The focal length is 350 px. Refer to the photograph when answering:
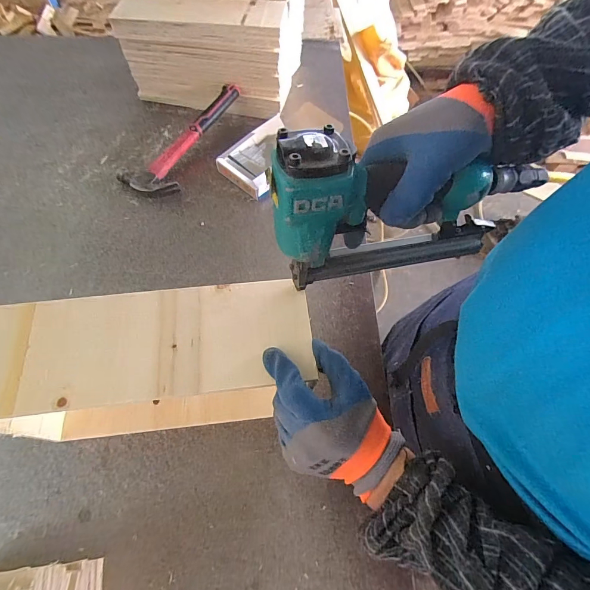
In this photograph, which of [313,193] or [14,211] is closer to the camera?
[313,193]

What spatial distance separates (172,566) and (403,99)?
1.816 metres

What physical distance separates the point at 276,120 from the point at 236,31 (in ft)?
0.579

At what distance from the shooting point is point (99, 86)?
34.67 inches

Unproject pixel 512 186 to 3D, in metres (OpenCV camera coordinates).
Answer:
(0.206, -0.102, 0.327)

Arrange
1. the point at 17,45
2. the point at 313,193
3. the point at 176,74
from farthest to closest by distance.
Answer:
the point at 17,45 → the point at 176,74 → the point at 313,193

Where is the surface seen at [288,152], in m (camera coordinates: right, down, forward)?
(-0.005, -0.100, 0.243)

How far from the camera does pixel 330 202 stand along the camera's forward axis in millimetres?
262

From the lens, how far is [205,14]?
752 mm

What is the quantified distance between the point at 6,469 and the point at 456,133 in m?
0.666

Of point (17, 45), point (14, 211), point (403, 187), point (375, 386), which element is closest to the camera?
point (403, 187)

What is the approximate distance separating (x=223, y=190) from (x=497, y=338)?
1.956 feet

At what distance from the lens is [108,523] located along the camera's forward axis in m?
0.446

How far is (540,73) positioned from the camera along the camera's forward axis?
10.25 inches

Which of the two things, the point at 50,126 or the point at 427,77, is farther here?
the point at 427,77

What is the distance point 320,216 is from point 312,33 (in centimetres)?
104.9

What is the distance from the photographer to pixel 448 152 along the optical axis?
0.265 meters

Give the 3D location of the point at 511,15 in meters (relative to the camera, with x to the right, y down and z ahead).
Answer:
(1.243, -1.606, 1.991)

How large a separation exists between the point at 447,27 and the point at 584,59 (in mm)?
2299

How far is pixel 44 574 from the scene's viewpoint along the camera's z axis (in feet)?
1.007

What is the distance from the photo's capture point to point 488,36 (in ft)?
6.761

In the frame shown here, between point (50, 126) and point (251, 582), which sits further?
point (50, 126)

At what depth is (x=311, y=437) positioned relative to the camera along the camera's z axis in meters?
0.301
